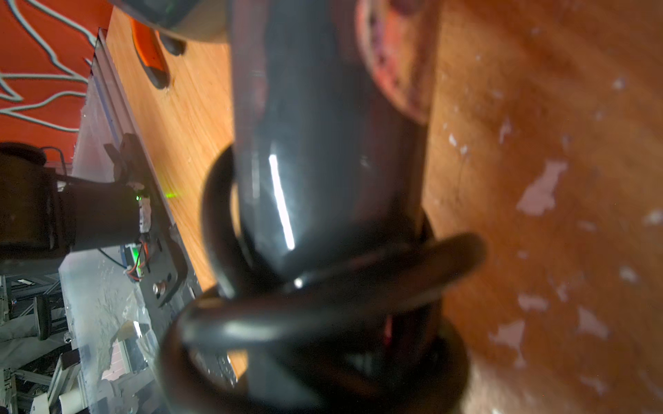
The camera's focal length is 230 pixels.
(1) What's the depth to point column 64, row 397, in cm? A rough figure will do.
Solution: ~48 cm
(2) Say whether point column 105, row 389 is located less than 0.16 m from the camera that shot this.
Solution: no
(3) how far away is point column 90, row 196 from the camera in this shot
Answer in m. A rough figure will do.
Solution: ~0.22 m
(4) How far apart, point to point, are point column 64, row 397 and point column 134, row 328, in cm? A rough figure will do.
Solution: ~41 cm
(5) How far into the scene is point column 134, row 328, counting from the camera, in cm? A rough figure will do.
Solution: ~30 cm
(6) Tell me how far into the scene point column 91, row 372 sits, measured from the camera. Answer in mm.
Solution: ~422 mm
